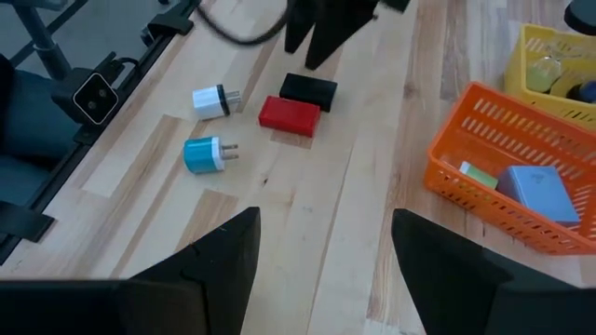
Is there more horizontal room between the light-blue block located at column 535, row 190 and the left edge of the photo than between it and the right edge?
A: yes
B: no

A

If the image were flipped left-to-right, on which side of the light-blue block located at column 535, row 190 would the white charger cube located at column 209, row 100 be, left or right?
A: left
B: right

B

